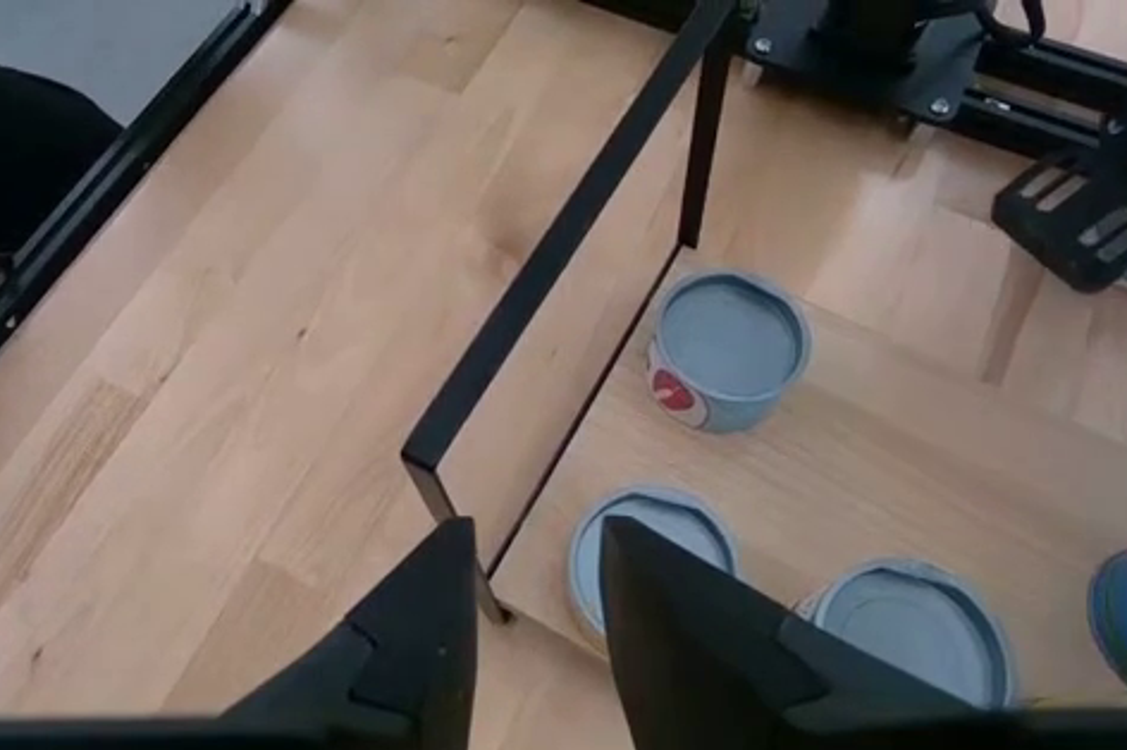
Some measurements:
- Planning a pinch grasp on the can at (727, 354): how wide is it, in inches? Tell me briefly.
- For the can at (727, 354), the width is 2.4 inches.
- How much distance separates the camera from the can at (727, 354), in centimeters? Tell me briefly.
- The can at (727, 354) lies at roughly 32.6 centimeters from the camera.
